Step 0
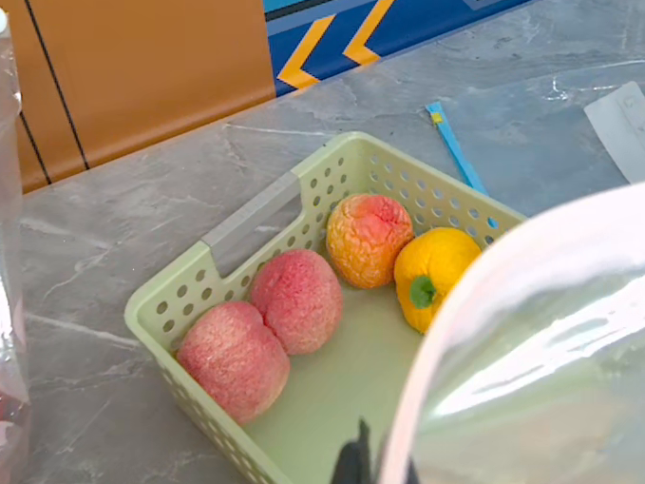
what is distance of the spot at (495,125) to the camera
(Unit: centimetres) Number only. 60.8
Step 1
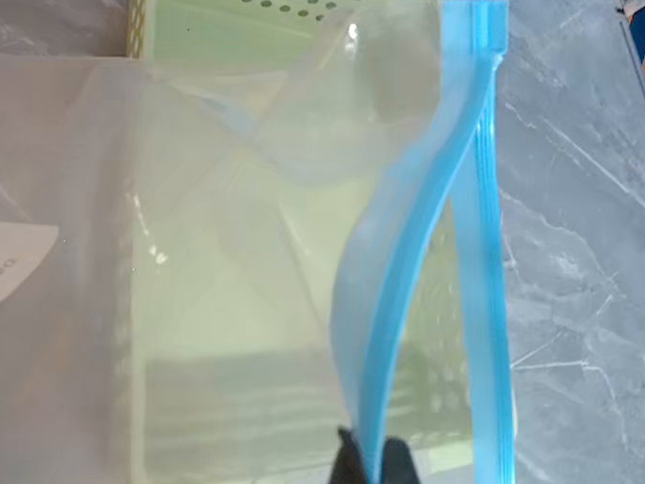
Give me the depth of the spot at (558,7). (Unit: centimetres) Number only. 65.9
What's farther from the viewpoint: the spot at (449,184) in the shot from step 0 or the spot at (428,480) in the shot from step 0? spot at (449,184) in the shot from step 0
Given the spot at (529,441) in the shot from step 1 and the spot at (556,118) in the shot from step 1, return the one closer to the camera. spot at (529,441) in the shot from step 1
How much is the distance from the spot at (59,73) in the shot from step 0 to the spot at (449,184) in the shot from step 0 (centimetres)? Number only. 36.4
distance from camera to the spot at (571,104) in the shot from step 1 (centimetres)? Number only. 62.1
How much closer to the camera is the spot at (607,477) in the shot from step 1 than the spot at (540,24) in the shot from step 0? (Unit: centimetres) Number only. 21.3
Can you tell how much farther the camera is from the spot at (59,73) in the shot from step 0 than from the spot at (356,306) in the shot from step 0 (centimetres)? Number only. 9.8
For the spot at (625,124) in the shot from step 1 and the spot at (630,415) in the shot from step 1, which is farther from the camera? spot at (625,124) in the shot from step 1
